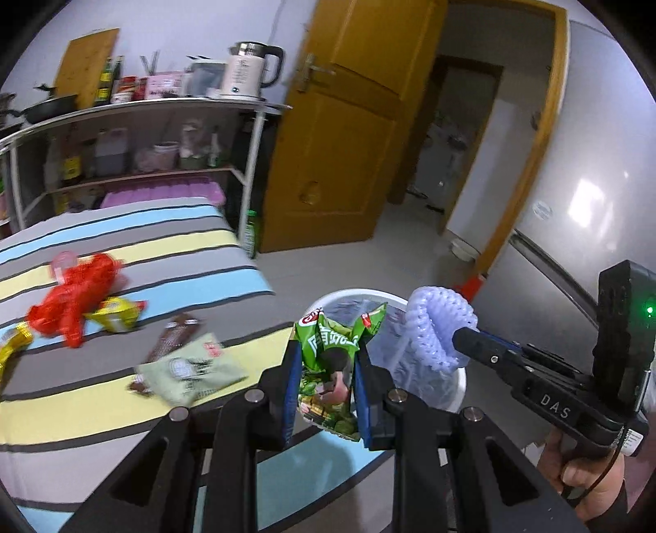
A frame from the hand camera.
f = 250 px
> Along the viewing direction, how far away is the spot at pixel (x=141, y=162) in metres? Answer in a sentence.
From the lens, the spot at pixel (x=141, y=162) is about 0.793 metres away.
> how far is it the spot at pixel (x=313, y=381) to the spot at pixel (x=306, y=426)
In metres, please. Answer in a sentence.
As the crow flies, the spot at pixel (x=313, y=381) to the spot at pixel (x=306, y=426) is 0.086 metres.
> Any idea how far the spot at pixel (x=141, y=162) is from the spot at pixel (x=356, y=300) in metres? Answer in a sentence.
The segment joining the spot at pixel (x=141, y=162) and the spot at pixel (x=356, y=300) has a length of 1.086 metres.
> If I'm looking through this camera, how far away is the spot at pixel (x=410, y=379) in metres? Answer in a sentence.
In camera coordinates, the spot at pixel (x=410, y=379) has a depth of 0.414 metres.
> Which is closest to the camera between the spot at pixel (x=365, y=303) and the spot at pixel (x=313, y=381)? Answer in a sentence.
Between the spot at pixel (x=365, y=303) and the spot at pixel (x=313, y=381), the one that comes first in depth is the spot at pixel (x=313, y=381).
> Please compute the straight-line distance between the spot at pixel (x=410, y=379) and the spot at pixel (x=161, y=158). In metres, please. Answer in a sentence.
Going straight from the spot at pixel (x=410, y=379) to the spot at pixel (x=161, y=158) covers 1.200 metres.
